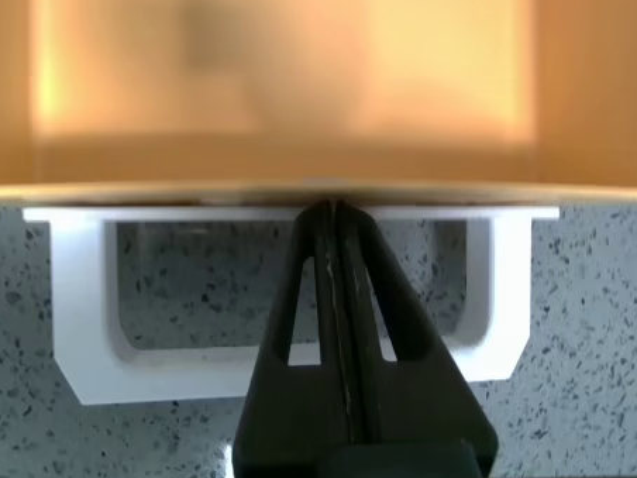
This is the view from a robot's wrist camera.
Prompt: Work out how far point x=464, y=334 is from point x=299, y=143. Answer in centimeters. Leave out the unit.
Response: 8.6

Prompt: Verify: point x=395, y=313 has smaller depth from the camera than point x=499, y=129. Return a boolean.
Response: True

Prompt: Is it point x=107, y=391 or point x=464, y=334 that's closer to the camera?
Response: point x=107, y=391

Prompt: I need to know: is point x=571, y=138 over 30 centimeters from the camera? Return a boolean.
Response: False

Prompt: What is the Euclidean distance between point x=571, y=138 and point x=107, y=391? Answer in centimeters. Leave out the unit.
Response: 16.9

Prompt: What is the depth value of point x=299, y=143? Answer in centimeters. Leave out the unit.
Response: 14.9

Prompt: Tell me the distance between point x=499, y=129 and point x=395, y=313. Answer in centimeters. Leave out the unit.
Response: 10.0

